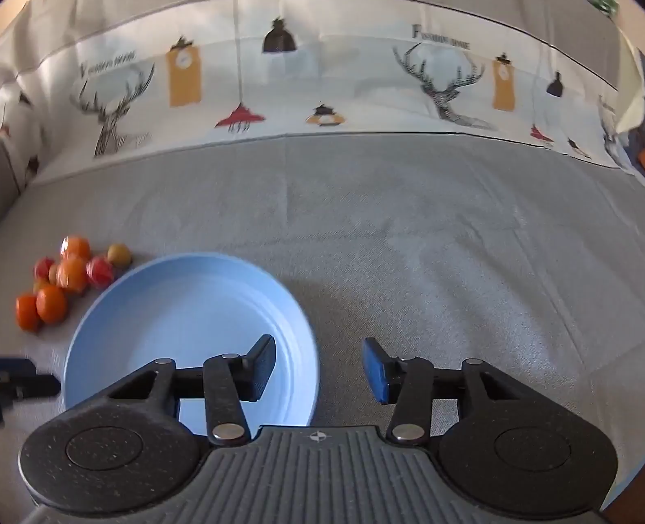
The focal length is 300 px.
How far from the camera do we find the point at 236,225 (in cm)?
30.0

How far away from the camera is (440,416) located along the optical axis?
16.9cm

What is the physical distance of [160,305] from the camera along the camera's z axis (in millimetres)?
231

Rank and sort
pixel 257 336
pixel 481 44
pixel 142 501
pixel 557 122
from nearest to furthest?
1. pixel 142 501
2. pixel 257 336
3. pixel 481 44
4. pixel 557 122

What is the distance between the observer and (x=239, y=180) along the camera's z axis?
1.142 ft

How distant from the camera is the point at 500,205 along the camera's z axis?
1.099ft

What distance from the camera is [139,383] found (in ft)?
0.23

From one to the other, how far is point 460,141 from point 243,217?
1.177 feet

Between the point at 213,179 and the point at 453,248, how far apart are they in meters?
0.29

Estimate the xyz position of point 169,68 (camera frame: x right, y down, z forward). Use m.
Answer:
(-0.265, -0.342, 0.404)

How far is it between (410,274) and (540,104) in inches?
23.76

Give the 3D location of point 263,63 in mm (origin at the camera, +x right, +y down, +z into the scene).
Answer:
(-98, -336, 429)

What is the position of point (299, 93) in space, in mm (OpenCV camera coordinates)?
(-38, -288, 462)

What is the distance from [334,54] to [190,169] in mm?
310

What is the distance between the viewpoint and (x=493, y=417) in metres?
0.06

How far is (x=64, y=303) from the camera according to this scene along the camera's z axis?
0.22 meters

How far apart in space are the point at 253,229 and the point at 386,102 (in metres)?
0.36

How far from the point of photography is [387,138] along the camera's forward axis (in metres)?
0.41

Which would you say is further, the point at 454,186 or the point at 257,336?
the point at 454,186

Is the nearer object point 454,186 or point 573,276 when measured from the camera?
point 573,276

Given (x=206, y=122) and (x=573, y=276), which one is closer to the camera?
(x=573, y=276)

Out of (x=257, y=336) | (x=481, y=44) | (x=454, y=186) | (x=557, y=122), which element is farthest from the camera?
(x=557, y=122)

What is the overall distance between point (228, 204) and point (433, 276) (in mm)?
225
